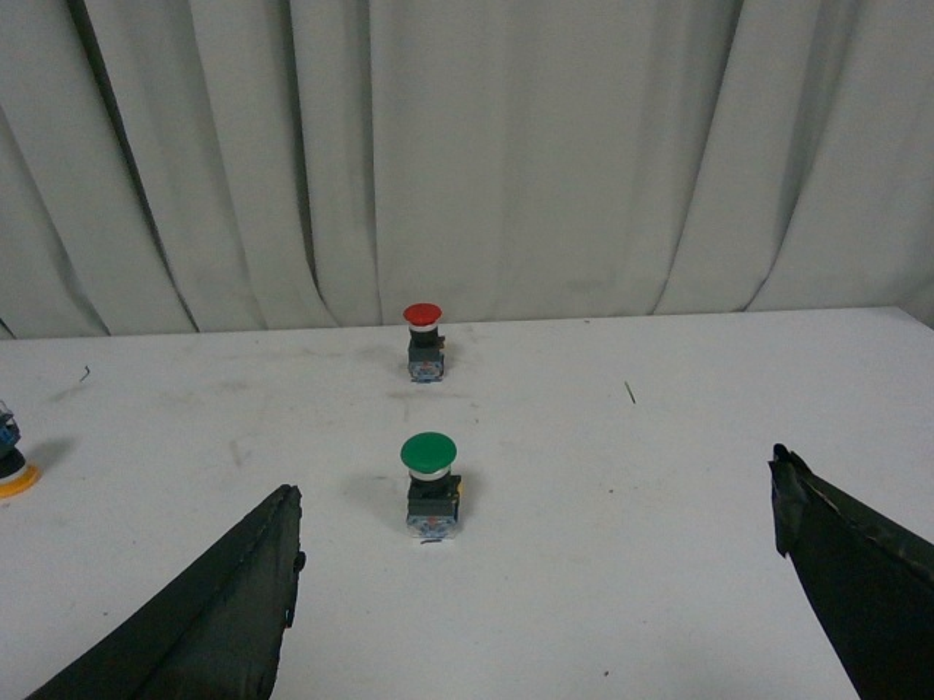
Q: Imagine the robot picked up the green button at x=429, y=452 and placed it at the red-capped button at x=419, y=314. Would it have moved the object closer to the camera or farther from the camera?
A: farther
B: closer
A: A
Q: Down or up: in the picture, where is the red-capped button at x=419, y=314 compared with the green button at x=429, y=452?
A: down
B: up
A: B
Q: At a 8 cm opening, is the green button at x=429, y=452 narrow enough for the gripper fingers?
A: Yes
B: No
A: A
